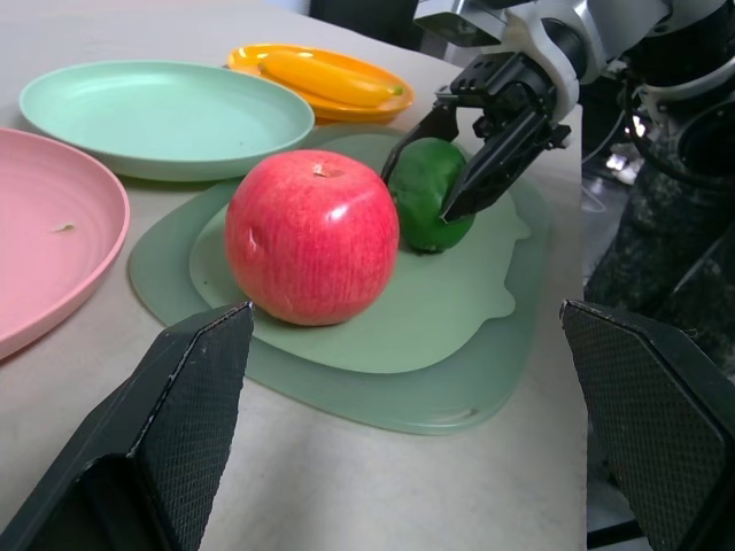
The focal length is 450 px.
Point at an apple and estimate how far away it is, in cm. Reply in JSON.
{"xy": [312, 217], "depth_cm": 17.2}
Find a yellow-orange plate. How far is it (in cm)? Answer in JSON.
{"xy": [244, 60], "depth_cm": 46.6}
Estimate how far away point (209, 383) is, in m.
0.077
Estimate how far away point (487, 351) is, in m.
0.220
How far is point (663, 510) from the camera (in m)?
0.068
